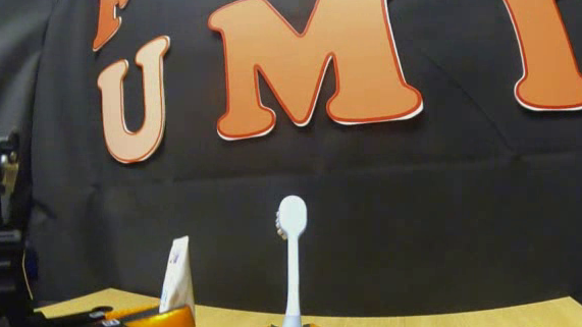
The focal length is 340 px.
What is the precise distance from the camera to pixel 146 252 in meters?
0.715

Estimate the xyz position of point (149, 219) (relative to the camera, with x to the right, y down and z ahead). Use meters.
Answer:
(-0.337, 0.146, 0.720)

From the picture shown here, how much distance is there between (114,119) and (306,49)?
0.558m

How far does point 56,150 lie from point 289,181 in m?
0.804

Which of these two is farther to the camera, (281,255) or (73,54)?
(73,54)

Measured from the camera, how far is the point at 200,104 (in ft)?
2.112

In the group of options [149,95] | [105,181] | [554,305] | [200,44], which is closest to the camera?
[554,305]

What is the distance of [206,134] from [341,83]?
0.292m

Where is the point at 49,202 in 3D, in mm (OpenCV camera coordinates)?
(-788, 124, 850)

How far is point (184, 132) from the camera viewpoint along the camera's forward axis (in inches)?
26.16

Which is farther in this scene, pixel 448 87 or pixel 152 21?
pixel 152 21

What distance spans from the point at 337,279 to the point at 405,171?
0.243 metres

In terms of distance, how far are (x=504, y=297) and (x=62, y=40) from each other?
1.490 metres

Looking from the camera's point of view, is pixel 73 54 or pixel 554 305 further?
pixel 73 54

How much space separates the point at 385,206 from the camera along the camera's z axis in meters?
0.502

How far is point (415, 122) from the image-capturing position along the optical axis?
471mm

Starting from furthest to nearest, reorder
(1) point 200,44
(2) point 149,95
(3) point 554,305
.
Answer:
(2) point 149,95 → (1) point 200,44 → (3) point 554,305

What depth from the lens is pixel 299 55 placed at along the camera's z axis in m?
0.539

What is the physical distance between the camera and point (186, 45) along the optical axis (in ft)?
2.164

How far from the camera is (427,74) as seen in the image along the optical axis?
17.93 inches

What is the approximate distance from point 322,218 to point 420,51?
35.1cm

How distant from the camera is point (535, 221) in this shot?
399mm

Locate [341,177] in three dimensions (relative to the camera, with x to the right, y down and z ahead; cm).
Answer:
(8.3, 2.6, 52.9)
